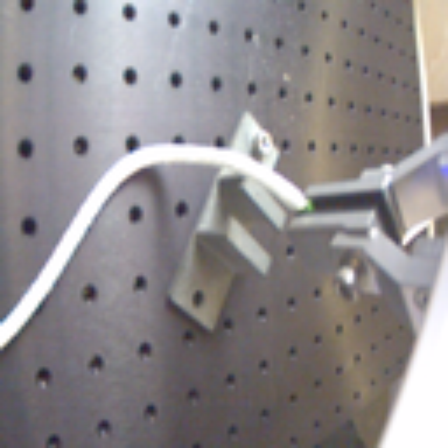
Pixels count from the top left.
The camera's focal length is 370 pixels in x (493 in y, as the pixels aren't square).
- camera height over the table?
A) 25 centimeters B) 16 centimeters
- B
